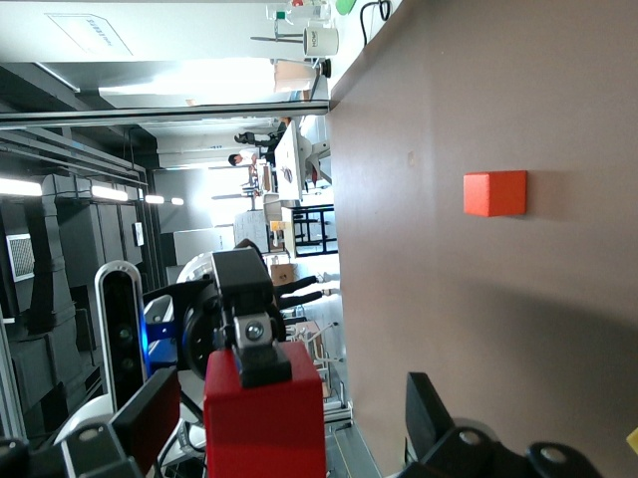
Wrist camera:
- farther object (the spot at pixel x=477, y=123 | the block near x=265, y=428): The spot at pixel x=477, y=123
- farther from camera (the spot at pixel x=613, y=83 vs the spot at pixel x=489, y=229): The spot at pixel x=489, y=229
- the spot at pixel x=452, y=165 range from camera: 58.6 centimeters
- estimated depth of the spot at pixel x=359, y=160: 107.1 centimeters
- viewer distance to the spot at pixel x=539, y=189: 41.4 centimeters
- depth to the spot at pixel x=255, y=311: 18.9 centimeters
